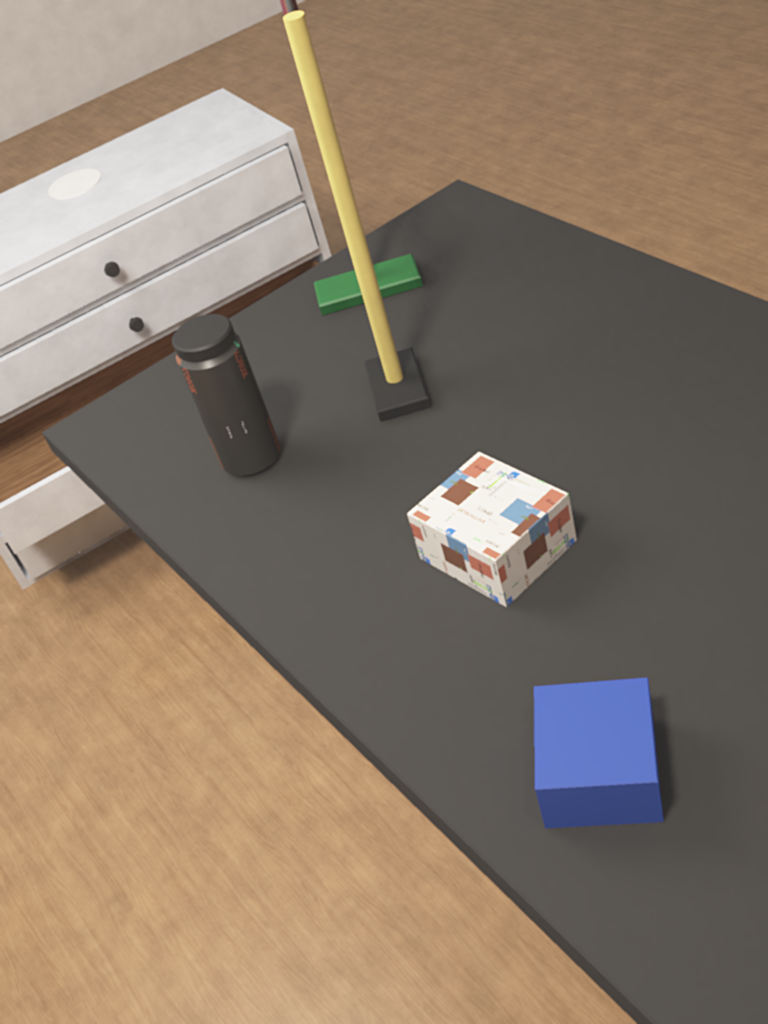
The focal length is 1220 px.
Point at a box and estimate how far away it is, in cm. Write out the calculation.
Position in the image: (596, 754)
Edges: (589, 682), (600, 824)
Size in the image = √((600 - 589)² + (824 - 682)²) = 142 px
Real size ≈ 9.5 cm
Depth = focal length · real size / size in the image = 1220 · 9.5 / 142 = 81.6 cm
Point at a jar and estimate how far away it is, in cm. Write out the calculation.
Position in the image: (226, 394)
Edges: (195, 318), (260, 471)
Size in the image = √((260 - 195)² + (471 - 318)²) = 166 px
Real size ≈ 15.8 cm
Depth = focal length · real size / size in the image = 1220 · 15.8 / 166 = 116.1 cm
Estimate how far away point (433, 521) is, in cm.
98.3
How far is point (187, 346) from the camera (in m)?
1.072
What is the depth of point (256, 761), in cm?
194.9
